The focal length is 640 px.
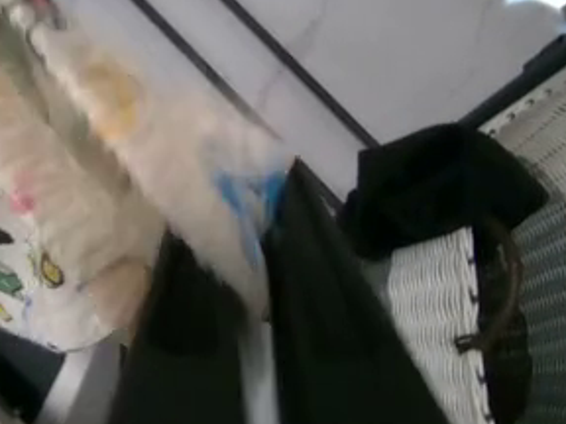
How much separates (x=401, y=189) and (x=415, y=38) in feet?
2.478

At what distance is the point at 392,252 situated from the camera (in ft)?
2.483

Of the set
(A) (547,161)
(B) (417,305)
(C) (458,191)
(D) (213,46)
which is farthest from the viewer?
(D) (213,46)

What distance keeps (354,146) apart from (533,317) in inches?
16.21

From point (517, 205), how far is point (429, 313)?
0.480 ft

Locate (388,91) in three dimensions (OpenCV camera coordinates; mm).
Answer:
(199, -236, 1268)

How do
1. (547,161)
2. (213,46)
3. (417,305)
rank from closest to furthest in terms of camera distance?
(417,305)
(547,161)
(213,46)

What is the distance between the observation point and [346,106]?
122.5 cm

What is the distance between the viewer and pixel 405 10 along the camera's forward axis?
4.401 ft

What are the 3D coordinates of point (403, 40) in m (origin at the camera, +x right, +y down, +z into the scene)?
(0.239, -0.349, 1.317)

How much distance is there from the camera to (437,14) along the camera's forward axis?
136.6cm

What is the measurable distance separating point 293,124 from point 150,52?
0.294 m

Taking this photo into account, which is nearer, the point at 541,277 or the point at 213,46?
the point at 541,277

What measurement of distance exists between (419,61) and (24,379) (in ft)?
3.193

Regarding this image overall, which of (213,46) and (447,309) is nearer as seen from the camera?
(447,309)

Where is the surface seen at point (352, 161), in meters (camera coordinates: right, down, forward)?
(0.122, -0.092, 1.189)

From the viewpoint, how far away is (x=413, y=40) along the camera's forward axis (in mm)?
1325

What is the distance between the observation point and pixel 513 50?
1400mm

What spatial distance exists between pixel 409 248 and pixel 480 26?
0.838 m

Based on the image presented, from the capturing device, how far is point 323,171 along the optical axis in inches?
45.66

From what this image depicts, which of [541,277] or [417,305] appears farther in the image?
[541,277]

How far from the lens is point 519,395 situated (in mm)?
981

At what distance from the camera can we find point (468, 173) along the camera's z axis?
0.605 m
